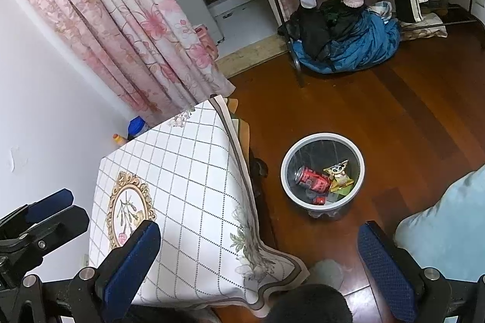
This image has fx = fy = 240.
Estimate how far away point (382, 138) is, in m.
0.92
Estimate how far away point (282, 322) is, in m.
0.29
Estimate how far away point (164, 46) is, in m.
1.08
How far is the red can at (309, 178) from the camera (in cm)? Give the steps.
True size ≈ 12.0 cm
Edges: (295, 172), (329, 187)
Apparent size = √((329 − 295)² + (187 − 172)²) = 37 px
Distance from the camera = focal length × true size ÷ apparent size = 240 × 12.0 ÷ 37 = 77.8 cm
